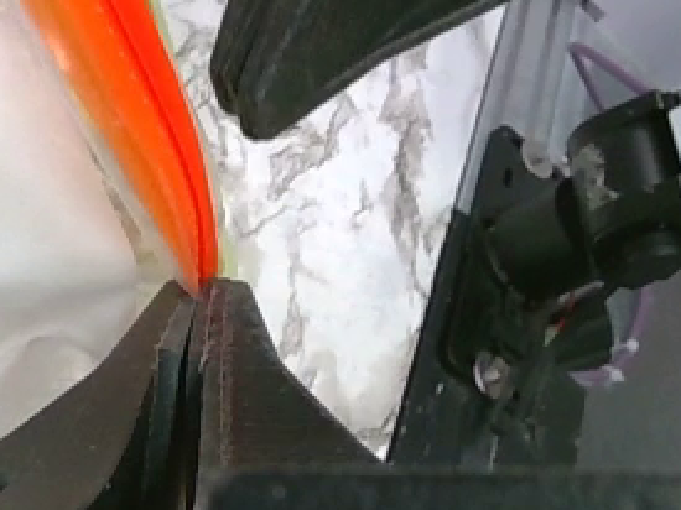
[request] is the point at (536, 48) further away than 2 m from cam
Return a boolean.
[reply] false
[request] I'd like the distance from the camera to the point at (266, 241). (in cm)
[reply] 50.2 cm
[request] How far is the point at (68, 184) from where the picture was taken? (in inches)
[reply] 5.6 in
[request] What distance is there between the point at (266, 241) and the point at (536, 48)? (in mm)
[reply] 345 mm
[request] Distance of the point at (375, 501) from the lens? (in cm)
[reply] 3.4 cm
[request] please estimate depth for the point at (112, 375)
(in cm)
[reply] 10.2 cm
